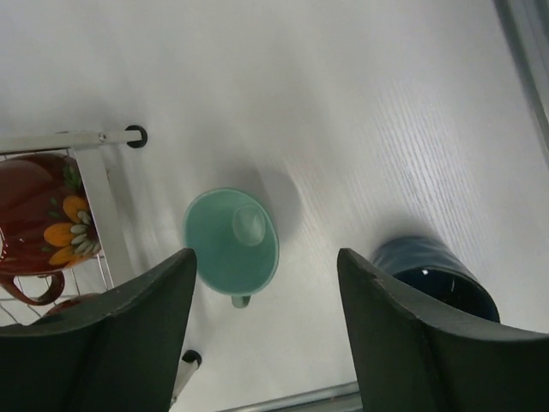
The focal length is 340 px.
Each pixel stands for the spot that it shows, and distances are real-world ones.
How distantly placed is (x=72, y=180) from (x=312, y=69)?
0.747ft

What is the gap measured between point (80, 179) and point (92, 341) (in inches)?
10.60

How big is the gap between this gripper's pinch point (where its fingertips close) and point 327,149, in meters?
0.181

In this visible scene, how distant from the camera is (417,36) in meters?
0.270

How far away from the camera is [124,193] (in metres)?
0.362

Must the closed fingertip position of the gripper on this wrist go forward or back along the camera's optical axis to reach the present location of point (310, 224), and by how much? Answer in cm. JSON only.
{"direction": "forward", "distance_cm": 17.7}

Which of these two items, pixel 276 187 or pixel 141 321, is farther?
pixel 276 187

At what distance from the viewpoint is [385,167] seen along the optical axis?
298mm

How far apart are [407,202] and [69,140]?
0.930 ft

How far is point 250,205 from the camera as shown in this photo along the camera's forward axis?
32.9cm

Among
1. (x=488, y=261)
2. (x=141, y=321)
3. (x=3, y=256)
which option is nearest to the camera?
(x=141, y=321)

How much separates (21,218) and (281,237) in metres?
0.217

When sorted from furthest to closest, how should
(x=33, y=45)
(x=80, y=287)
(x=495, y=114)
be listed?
(x=80, y=287), (x=33, y=45), (x=495, y=114)

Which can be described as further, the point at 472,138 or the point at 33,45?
the point at 33,45

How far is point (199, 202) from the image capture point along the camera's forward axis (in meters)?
0.286

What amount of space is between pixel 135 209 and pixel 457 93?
1.081ft

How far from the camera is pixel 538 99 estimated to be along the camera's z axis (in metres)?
0.263

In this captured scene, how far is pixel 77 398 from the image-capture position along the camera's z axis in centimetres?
6.1

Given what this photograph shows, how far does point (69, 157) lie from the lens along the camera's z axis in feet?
0.984

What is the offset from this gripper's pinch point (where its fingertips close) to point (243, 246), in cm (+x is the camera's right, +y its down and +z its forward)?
(-2.8, 1.8, 18.9)

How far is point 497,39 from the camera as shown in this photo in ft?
0.850

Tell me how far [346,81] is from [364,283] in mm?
230

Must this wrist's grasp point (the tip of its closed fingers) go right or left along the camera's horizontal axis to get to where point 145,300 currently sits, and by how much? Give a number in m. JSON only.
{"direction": "left", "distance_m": 0.030}

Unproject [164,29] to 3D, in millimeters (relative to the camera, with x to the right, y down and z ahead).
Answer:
(-103, -168, 313)

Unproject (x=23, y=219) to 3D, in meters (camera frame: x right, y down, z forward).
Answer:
(-0.191, 0.008, 0.253)

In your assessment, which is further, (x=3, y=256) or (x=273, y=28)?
(x=273, y=28)

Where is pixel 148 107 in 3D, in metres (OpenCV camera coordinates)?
(-0.125, -0.101, 0.334)
